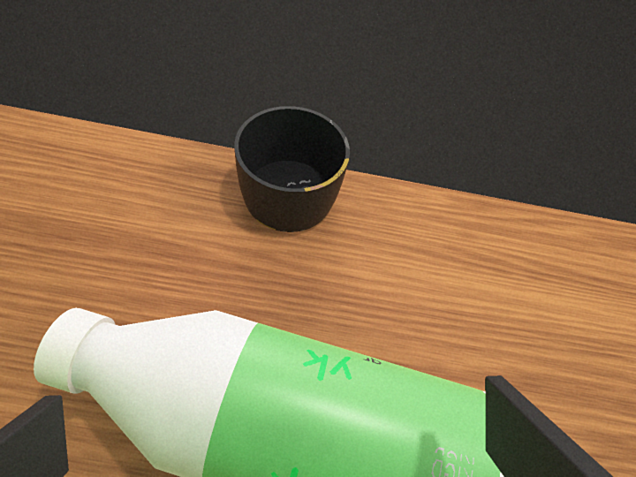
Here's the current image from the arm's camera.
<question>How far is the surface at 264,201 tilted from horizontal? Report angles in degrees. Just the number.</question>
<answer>88</answer>
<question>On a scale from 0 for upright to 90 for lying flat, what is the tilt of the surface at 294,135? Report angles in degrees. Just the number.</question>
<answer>4</answer>
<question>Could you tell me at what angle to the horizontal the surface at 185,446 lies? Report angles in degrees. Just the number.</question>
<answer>48</answer>
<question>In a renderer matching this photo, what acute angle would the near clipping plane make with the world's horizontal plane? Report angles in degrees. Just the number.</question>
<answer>32</answer>
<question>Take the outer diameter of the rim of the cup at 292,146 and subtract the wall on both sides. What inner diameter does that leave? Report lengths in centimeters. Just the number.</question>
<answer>5.5</answer>
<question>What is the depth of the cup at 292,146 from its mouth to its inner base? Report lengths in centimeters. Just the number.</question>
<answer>3.9</answer>
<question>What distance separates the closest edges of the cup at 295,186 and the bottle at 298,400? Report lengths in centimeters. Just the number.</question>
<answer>6.4</answer>
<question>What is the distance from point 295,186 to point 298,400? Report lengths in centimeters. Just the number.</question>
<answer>14.5</answer>
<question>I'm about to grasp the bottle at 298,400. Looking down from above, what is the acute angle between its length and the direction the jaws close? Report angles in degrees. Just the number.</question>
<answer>18</answer>
